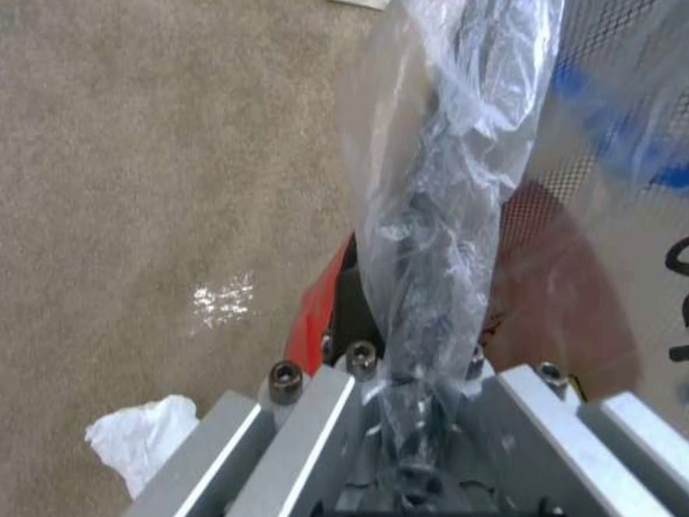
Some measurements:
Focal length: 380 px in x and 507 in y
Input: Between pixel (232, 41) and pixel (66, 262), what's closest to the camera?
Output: pixel (66, 262)
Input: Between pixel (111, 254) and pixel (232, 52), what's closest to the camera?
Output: pixel (111, 254)
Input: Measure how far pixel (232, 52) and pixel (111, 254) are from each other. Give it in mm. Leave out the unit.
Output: 271
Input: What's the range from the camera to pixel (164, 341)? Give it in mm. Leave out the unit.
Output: 420
